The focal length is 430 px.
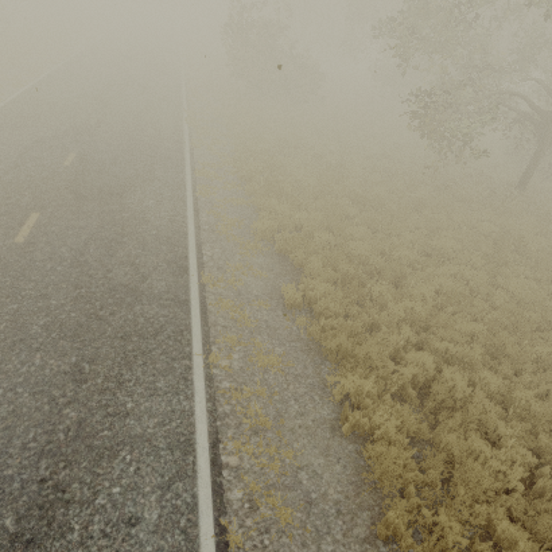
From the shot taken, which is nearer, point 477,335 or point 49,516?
point 49,516

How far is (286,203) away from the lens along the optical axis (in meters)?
13.9

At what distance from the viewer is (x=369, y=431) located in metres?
6.84

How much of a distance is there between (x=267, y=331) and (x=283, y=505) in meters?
3.64

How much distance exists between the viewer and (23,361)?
23.3ft

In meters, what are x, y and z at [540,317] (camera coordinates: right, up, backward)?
(6.54, -1.01, -9.97)

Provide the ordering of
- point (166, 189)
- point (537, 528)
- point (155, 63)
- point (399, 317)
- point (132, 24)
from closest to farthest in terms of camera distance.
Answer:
point (537, 528), point (399, 317), point (166, 189), point (155, 63), point (132, 24)

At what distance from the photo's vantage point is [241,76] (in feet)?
88.4

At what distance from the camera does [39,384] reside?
22.1ft

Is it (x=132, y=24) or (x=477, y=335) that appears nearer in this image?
(x=477, y=335)

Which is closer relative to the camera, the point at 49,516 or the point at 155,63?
the point at 49,516

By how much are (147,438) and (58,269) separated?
4.71m

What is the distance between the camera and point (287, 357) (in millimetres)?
8204

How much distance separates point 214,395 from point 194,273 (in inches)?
140

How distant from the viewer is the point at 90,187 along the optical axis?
12979 millimetres

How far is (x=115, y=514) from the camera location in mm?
5248

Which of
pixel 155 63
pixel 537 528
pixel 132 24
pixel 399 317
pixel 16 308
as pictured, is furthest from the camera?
pixel 132 24

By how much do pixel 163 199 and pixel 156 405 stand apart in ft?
25.6

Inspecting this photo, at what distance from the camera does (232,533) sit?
534cm

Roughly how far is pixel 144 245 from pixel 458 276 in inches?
325

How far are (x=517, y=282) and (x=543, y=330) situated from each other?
6.08 feet

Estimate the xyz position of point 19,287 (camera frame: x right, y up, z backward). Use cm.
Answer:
(-476, -23, -866)

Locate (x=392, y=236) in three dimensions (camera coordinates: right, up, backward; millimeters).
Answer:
(3771, 1264, -13461)
